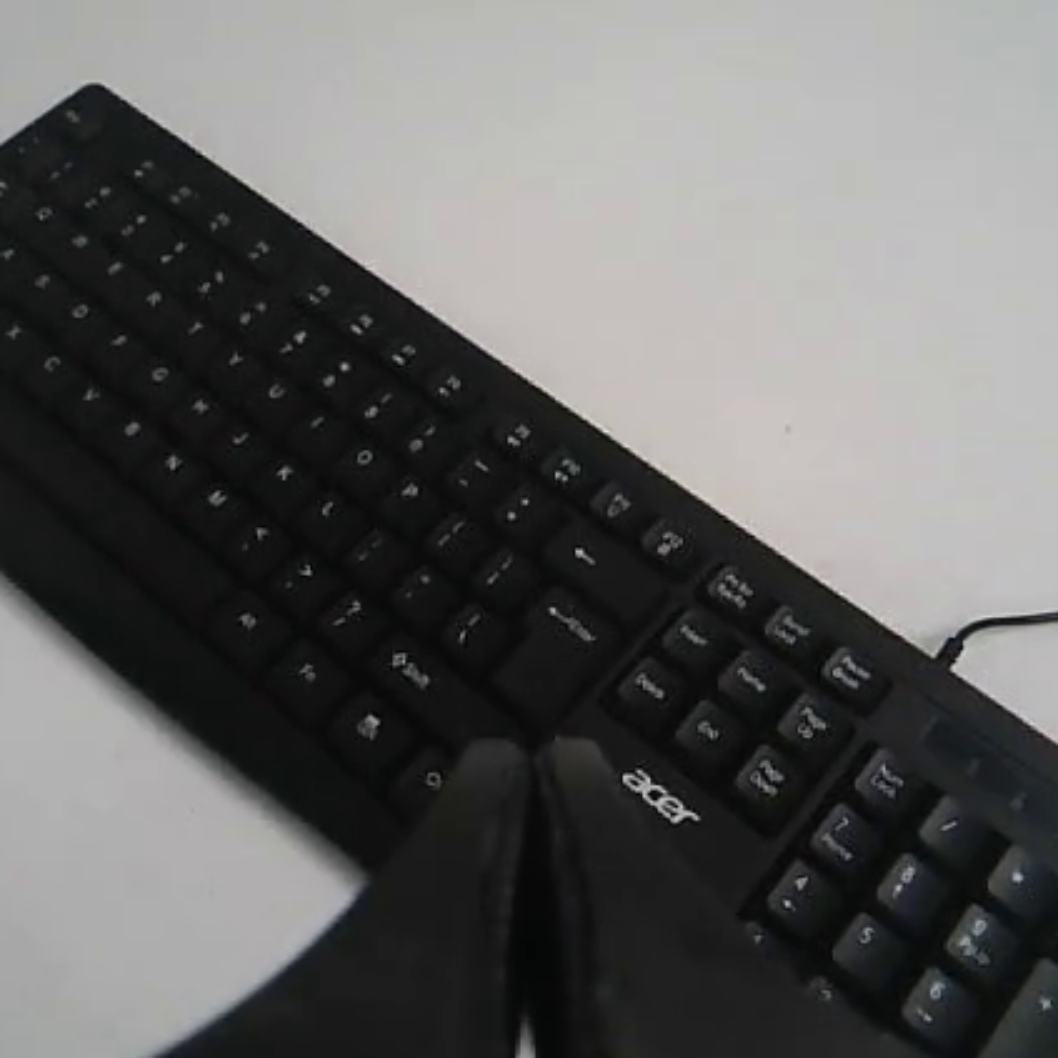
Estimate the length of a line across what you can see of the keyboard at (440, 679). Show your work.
Actual size ≈ 14.3 cm
Endpoints: (331, 839), (608, 438)
Size in pixels = √((608 − 331)² + (839 − 438)²) = 487 px
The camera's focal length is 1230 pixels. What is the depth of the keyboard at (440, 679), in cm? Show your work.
Distance from the camera = focal length × actual size / size in pixels = 1230 × 14.3 / 487 = 36.1 cm
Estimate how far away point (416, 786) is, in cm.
32.1
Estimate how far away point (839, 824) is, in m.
0.314
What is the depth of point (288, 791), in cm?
32.6
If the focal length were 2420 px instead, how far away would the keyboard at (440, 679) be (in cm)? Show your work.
Distance from the camera = focal length × actual size / size in pixels = 2420 × 14.3 / 487 = 71.1 cm
